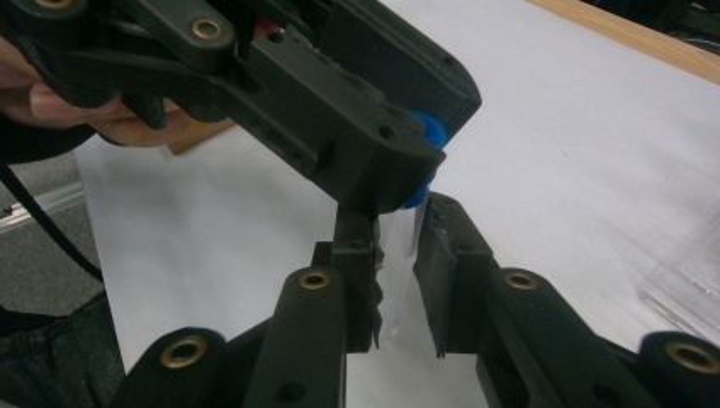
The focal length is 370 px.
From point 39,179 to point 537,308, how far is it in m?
1.51

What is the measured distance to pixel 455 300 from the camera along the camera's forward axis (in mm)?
76

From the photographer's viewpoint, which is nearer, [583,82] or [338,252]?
[338,252]

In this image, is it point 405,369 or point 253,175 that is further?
point 253,175

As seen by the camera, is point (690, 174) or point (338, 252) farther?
point (690, 174)

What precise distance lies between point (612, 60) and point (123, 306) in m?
0.46

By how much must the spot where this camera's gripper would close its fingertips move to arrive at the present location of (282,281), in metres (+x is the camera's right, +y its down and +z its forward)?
(-0.055, 0.040, 0.110)

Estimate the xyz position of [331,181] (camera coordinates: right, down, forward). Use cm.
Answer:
(-0.5, -0.4, 6.5)

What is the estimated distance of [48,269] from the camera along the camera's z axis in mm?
974

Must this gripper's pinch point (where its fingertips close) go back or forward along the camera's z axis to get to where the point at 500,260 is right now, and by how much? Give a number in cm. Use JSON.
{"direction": "forward", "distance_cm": 11.4}

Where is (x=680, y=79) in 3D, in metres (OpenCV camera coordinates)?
(0.294, -0.114, 0.336)

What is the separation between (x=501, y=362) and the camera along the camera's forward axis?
6.9 centimetres

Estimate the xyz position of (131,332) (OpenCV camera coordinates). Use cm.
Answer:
(-12.7, 7.2, 20.4)

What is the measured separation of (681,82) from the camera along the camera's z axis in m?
0.33

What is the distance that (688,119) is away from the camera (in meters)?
0.30

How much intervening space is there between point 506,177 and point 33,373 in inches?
14.95

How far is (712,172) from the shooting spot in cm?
26.5

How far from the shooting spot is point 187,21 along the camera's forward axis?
0.08 meters

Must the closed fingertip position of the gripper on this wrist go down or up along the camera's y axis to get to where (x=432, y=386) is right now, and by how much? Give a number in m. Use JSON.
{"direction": "down", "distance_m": 0.085}

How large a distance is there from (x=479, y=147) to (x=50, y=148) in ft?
0.88

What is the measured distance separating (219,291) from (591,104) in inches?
13.02

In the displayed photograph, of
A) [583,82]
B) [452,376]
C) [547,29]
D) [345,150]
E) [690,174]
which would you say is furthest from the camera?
[547,29]

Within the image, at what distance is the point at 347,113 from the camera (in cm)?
6.4

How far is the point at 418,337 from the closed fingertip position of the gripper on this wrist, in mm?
111

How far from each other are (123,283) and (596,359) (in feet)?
0.82

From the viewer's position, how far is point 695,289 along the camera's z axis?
0.21 metres

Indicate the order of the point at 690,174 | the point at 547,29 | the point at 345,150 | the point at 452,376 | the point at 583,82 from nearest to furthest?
the point at 345,150, the point at 452,376, the point at 690,174, the point at 583,82, the point at 547,29
